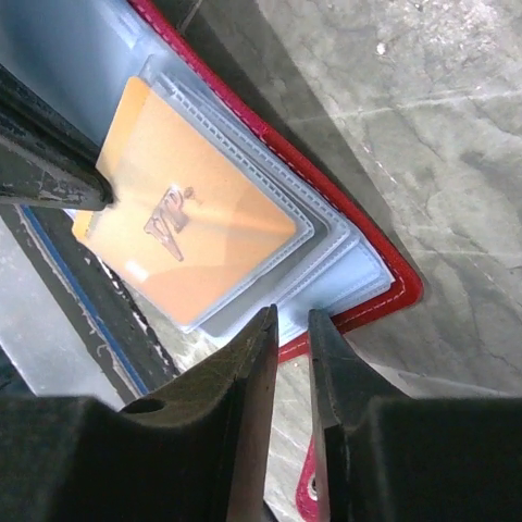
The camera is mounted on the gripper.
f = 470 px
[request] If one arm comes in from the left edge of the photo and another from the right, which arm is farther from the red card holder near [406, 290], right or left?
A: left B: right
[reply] A
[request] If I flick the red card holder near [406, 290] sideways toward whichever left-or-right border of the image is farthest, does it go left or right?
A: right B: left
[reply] B
